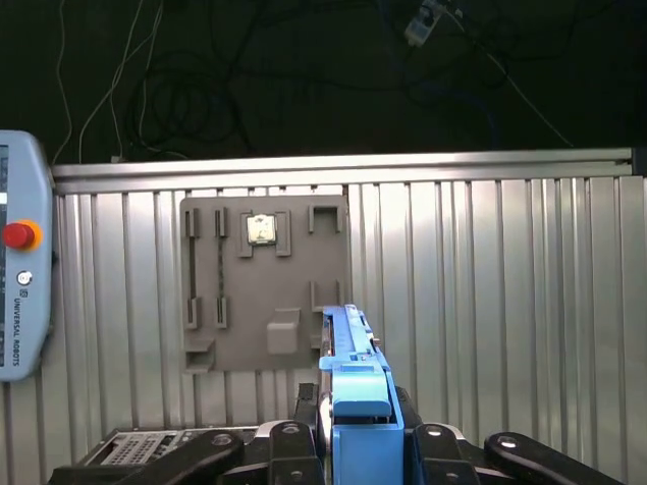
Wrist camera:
Q1. distance camera the disk near (348, 351)
(A) 0.231 m (B) 0.117 m (C) 0.164 m
A1. C

Q2. distance camera the ribbed metal table near (507, 305)
(A) 1.137 m (B) 0.526 m
A2. B

Q3. distance camera the surface at (14, 201)
(A) 0.223 m (B) 0.980 m (C) 0.467 m
A3. C

Q4. distance camera the grey fixture plate near (263, 293)
(A) 1.394 m (B) 0.305 m (C) 0.506 m (D) 0.840 m
A4. C

